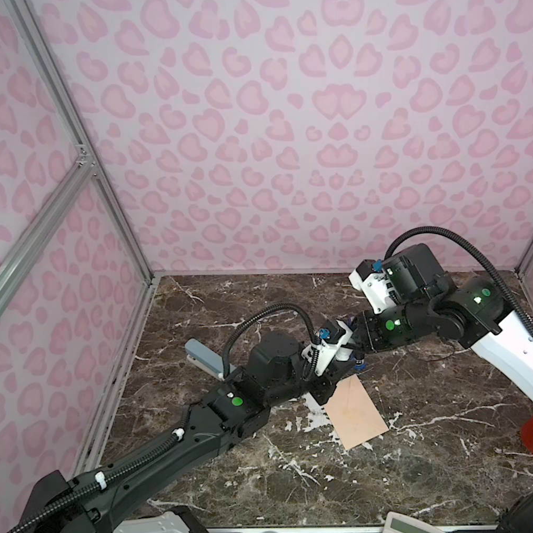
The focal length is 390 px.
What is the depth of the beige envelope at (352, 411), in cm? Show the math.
Edges: (332, 421), (372, 401)
Actual size ≈ 10.8 cm
Size in the image = sqrt((372 - 332)^2 + (421 - 401)^2) = 45 px
Depth = focal length * actual size / size in the image = 390 * 10.8 / 45 = 93.6 cm
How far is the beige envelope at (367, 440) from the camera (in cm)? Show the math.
Edges: (345, 449), (389, 430)
Actual size ≈ 11.0 cm
Size in the image = sqrt((389 - 345)^2 + (449 - 430)^2) = 48 px
Depth = focal length * actual size / size in the image = 390 * 11.0 / 48 = 89.4 cm
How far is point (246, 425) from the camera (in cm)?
54.8
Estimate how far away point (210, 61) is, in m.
0.83
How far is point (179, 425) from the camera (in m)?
0.51
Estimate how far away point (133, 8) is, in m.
0.76
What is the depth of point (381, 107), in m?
0.90
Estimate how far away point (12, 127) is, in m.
0.74
